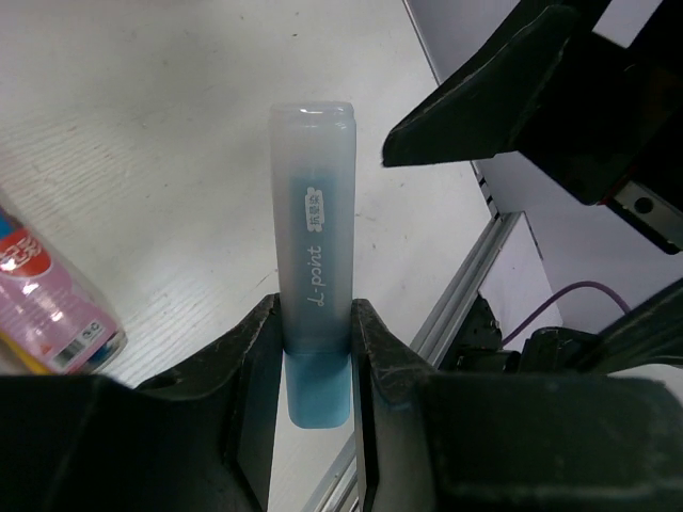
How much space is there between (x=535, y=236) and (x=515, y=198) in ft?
0.238

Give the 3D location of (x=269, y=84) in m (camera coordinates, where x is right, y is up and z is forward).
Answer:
(-0.050, 0.138, 0.328)

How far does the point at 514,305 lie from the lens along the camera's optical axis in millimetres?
589

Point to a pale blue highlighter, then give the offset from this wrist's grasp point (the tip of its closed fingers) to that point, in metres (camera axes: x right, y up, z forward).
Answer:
(313,235), offset (0.000, 0.024, -0.028)

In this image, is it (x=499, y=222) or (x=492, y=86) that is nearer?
(x=492, y=86)

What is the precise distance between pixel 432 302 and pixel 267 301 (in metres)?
0.343

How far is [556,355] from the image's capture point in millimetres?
370

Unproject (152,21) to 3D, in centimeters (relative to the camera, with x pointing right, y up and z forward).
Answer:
(-11.7, 15.3, 26.7)

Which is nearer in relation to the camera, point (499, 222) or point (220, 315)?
point (220, 315)

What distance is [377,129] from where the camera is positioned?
16.39 inches

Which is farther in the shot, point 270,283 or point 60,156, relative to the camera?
point 270,283

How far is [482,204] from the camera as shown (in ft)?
1.824

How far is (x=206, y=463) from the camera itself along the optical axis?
0.199 ft

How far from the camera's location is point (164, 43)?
0.272m

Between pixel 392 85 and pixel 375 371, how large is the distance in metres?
0.418

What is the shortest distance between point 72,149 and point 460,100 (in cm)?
20.8

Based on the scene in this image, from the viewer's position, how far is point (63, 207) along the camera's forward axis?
22.3 cm

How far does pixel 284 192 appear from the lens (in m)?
0.116
